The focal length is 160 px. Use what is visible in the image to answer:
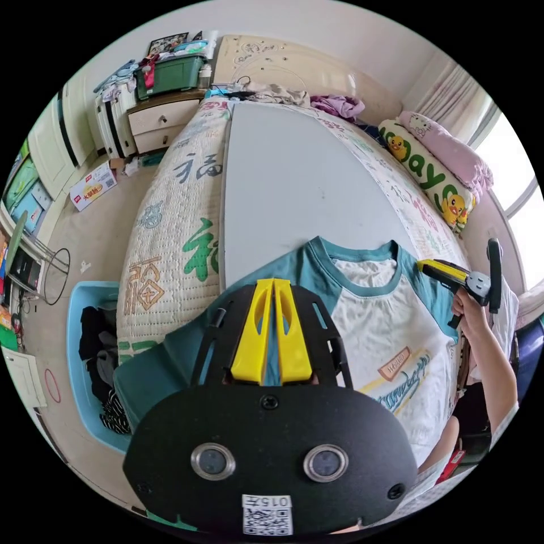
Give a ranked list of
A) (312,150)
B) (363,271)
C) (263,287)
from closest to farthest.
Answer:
(263,287), (363,271), (312,150)

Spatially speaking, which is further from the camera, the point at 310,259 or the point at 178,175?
the point at 178,175

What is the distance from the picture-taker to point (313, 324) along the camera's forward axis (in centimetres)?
8.2

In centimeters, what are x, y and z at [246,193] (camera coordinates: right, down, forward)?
(-4.5, -13.8, 23.8)

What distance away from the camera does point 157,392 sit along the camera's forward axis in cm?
12.2

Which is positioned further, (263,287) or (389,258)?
(389,258)

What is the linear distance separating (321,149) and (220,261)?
481 millimetres

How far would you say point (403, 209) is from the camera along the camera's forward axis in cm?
41.1

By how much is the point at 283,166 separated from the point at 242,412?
381 mm

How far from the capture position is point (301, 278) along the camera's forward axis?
0.641ft

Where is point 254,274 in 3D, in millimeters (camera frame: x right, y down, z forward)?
(-23, -3, 188)

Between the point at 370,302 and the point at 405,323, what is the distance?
102 mm

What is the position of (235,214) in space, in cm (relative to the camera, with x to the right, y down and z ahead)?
(-5.5, -9.2, 21.8)

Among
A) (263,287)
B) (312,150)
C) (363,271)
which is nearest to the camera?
(263,287)

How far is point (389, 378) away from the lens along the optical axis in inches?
6.95

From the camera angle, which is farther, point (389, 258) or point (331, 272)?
point (389, 258)

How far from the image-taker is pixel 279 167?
0.291 metres

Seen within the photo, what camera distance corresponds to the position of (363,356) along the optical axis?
0.181 metres

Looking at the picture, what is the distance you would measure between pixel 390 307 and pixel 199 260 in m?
0.306

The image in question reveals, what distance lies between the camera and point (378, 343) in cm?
19.4

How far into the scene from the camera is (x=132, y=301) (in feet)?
0.544

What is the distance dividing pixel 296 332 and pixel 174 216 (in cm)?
26.2

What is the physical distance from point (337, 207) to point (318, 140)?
14.89 inches
